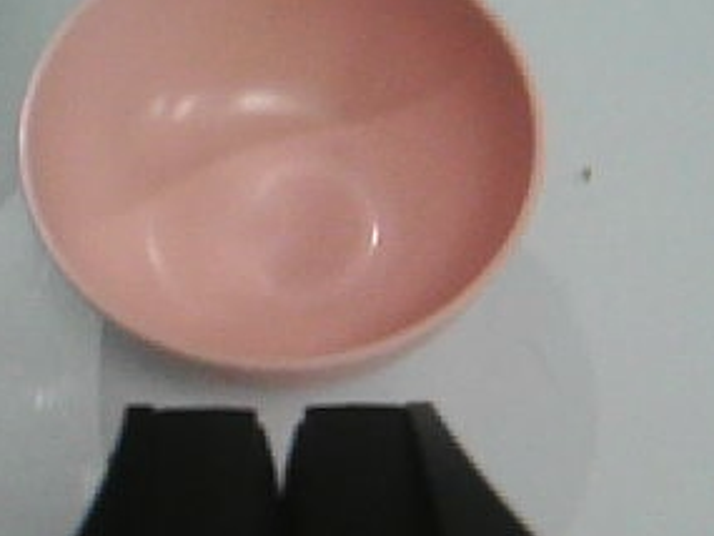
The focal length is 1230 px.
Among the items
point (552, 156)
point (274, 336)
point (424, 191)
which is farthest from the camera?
point (552, 156)

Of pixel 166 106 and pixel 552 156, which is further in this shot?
pixel 552 156

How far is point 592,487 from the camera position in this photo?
1.104 feet

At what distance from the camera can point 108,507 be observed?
0.312 feet

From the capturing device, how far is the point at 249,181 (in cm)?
35.6

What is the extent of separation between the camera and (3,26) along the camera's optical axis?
1.299ft

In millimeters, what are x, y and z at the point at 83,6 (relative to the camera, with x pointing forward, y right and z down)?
(322, -73, -70)

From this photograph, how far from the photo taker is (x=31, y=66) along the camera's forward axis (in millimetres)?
389

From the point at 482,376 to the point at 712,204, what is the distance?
0.09 metres

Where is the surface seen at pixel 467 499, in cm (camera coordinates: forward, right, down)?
(9.6, 0.8, 1.7)

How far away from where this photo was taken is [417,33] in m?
0.36

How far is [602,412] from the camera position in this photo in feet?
1.14

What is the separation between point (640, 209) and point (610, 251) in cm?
1.8

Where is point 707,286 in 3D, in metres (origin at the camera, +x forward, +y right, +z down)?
(0.365, 0.100, 0.005)

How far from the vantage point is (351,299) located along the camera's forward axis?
1.112 feet

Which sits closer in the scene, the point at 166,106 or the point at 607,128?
the point at 166,106

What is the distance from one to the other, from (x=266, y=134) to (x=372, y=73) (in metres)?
0.04

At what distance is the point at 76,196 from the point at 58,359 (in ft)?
0.17

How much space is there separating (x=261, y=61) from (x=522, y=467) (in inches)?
5.25

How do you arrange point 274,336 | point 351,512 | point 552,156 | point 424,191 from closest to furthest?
point 351,512 < point 274,336 < point 424,191 < point 552,156

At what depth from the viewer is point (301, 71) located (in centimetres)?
36.0

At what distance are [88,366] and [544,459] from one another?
0.416ft

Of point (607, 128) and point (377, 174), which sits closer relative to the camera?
point (377, 174)
